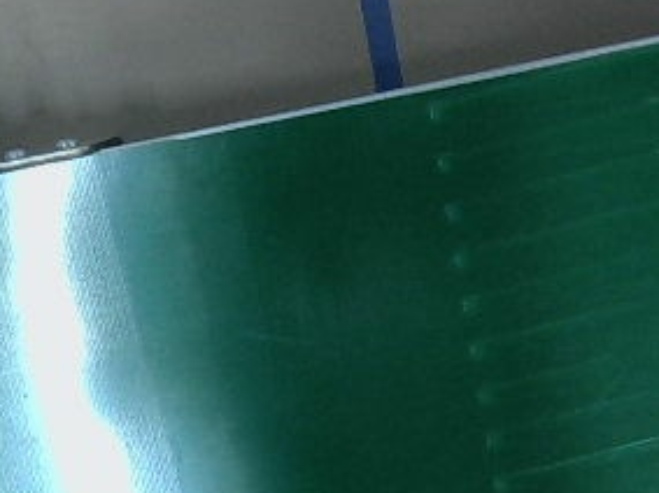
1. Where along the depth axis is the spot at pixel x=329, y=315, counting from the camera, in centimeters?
Roughly 33.9 cm.
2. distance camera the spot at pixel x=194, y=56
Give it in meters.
Roughly 0.395 m.
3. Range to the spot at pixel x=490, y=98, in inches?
Roughly 13.2 in.
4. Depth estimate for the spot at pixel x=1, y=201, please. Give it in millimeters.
Roughly 328 mm.
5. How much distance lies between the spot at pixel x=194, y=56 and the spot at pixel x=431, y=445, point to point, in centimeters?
Roughly 16.4 cm.
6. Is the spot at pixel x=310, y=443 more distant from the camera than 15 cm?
Yes.
